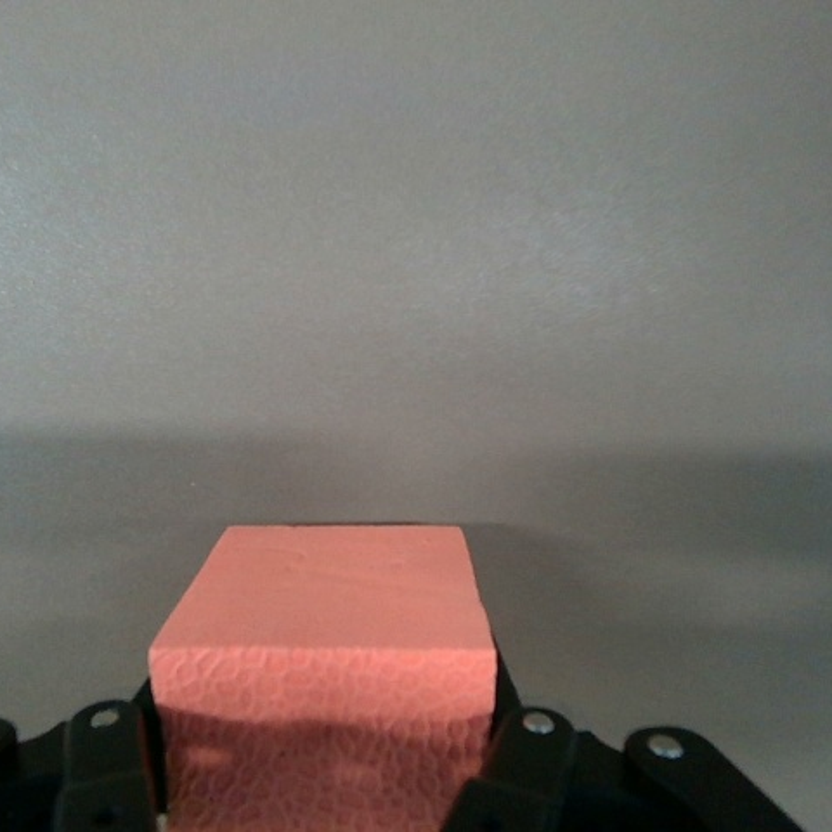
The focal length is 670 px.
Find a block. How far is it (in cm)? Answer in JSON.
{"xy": [325, 657], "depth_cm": 11.1}
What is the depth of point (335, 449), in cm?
19.2
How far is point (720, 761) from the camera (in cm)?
10.3
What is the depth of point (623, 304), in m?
0.190
